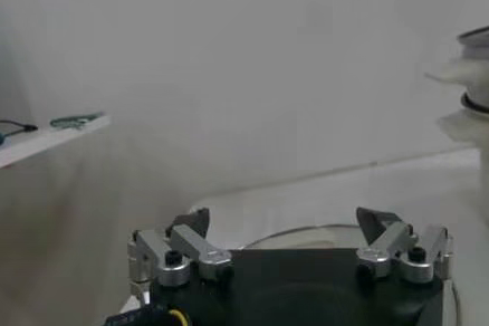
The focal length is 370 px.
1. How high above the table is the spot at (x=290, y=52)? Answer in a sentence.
Its height is 9.5 inches.
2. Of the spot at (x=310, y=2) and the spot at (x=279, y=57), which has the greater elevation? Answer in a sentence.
It's the spot at (x=310, y=2).
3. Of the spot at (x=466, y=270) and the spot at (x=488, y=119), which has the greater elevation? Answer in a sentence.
It's the spot at (x=488, y=119).
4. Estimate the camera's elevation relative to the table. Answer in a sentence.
The camera is at 9.8 inches.
